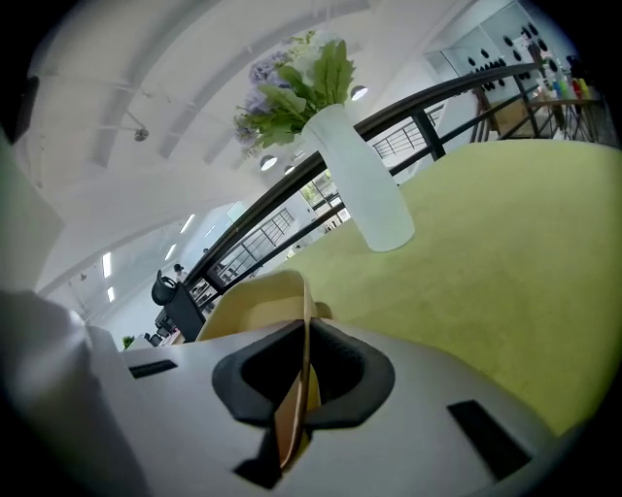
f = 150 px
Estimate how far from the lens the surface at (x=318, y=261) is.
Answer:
37.3 centimeters
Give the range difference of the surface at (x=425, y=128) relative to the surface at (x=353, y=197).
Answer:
21.7 centimeters
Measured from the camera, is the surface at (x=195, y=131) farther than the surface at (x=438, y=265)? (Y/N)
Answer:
Y
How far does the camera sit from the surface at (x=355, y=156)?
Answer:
18.6 centimeters
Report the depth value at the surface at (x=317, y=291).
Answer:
27.0 centimeters
